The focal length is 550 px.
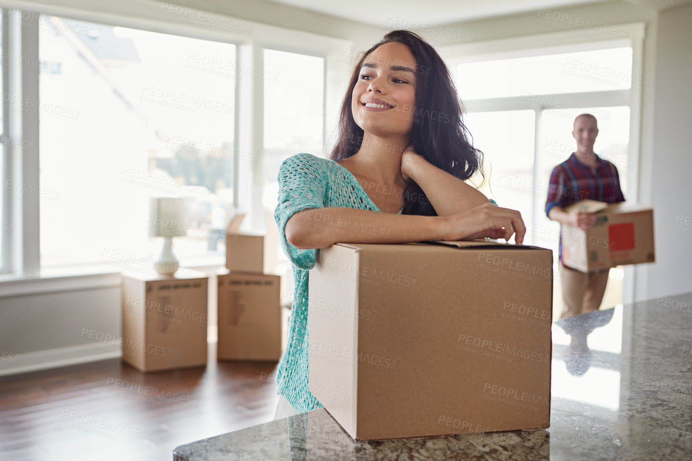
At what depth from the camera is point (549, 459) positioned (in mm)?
673

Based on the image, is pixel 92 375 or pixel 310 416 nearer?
pixel 310 416

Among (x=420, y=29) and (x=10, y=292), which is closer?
(x=10, y=292)

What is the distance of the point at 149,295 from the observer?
3.44 meters

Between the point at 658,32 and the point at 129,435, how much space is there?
14.7 feet

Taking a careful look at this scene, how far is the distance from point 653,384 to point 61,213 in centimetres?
369

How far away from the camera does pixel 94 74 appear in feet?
12.6

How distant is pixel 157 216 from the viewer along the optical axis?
3611 mm

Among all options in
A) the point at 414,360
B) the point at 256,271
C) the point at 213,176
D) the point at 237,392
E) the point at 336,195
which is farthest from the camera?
the point at 213,176

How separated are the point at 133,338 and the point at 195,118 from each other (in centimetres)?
179

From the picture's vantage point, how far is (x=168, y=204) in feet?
11.9

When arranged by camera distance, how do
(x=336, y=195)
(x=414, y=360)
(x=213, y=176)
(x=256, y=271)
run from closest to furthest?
(x=414, y=360), (x=336, y=195), (x=256, y=271), (x=213, y=176)

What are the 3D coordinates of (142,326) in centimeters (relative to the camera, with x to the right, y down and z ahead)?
(-126, 59, 342)

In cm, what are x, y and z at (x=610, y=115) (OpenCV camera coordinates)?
(215, -93, 449)

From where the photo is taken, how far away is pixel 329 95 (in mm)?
5102

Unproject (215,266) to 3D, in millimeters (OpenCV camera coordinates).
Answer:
(-1038, 284, 4379)

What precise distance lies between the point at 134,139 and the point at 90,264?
0.96 meters

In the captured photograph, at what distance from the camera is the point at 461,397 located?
69 centimetres

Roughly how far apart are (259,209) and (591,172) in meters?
2.55

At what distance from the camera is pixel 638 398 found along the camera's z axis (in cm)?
91

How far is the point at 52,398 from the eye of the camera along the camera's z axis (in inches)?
117

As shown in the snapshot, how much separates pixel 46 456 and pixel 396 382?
222 centimetres

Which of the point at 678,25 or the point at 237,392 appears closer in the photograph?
the point at 237,392
